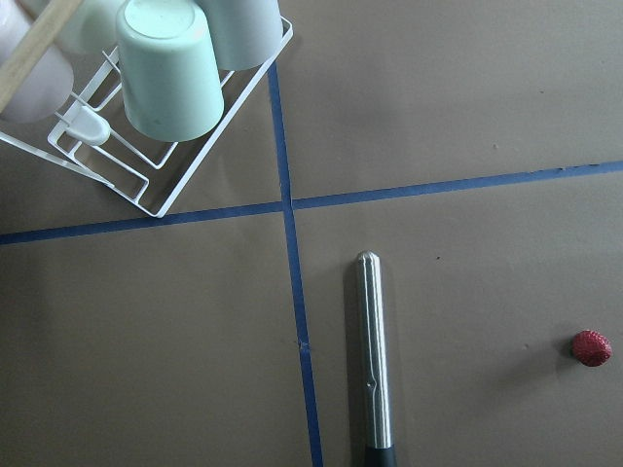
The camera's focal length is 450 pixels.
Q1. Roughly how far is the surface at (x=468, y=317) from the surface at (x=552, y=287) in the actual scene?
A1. 84 mm

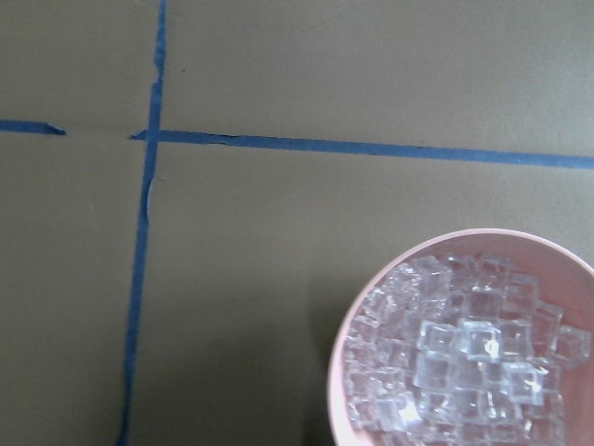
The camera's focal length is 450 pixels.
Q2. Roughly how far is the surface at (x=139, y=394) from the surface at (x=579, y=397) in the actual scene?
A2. 341 mm

